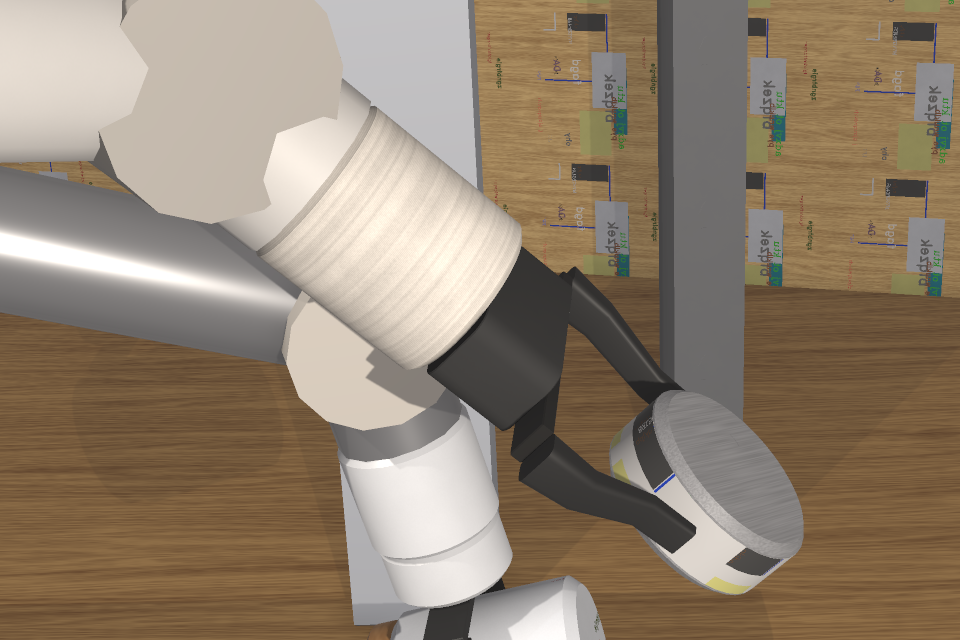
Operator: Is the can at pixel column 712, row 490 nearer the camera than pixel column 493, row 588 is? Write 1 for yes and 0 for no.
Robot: 1
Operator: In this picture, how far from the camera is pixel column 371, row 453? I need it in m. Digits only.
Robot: 0.981
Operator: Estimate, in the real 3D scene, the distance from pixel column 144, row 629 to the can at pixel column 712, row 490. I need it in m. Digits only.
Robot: 1.996
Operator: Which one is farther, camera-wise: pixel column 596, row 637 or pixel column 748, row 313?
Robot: pixel column 748, row 313
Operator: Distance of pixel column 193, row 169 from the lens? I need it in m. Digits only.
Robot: 0.680
